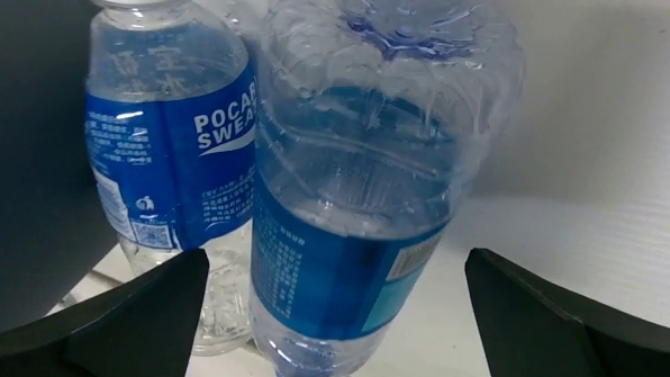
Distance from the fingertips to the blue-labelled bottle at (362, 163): 0.05 meters.
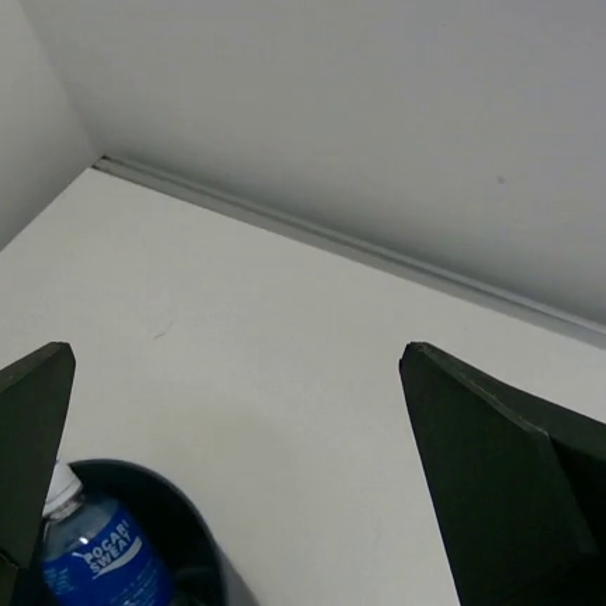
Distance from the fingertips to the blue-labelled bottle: 0.26 meters.
